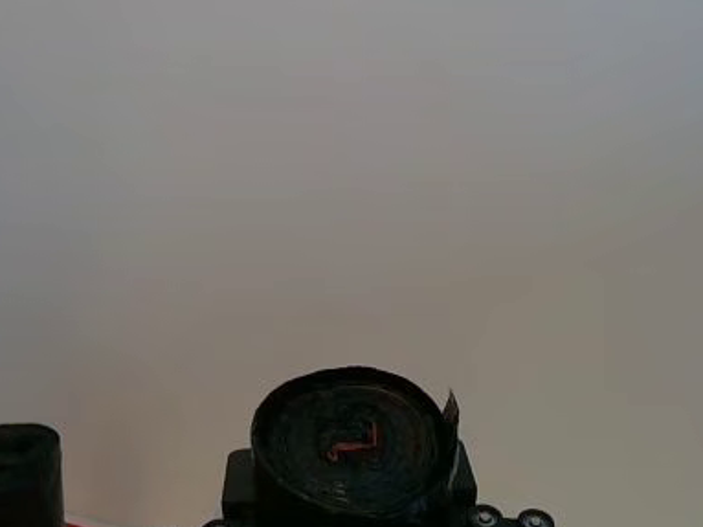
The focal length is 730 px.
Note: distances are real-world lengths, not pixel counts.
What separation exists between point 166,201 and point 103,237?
0.176 ft

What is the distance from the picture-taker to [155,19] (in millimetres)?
431

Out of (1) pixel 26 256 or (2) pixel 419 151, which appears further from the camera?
(1) pixel 26 256

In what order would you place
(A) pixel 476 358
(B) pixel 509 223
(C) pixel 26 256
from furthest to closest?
(C) pixel 26 256, (A) pixel 476 358, (B) pixel 509 223

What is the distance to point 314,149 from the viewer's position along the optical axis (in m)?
0.439

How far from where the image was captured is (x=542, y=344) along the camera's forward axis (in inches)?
17.79

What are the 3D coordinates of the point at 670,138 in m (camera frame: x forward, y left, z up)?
(0.405, -0.178, 0.070)

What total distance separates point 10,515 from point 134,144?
22.9 centimetres

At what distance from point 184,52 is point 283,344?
0.196 m

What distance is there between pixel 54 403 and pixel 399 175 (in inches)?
12.03

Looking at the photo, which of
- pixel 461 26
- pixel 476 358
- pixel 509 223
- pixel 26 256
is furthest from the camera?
pixel 26 256

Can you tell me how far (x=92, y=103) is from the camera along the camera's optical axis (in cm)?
45.3

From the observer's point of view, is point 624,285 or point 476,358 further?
point 476,358

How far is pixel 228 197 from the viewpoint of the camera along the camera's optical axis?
456 millimetres

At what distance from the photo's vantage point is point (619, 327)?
44.1 centimetres

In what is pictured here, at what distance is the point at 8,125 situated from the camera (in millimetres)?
466

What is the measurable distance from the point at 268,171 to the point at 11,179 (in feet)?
0.589

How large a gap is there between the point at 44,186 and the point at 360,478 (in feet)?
1.339

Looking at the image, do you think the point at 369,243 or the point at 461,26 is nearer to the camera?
the point at 461,26

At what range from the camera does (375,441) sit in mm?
142

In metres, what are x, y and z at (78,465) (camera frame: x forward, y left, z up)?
(0.540, 0.206, -0.152)

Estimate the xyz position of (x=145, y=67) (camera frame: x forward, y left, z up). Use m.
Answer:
(0.441, 0.127, 0.122)

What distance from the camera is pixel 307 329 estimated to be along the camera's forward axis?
475mm
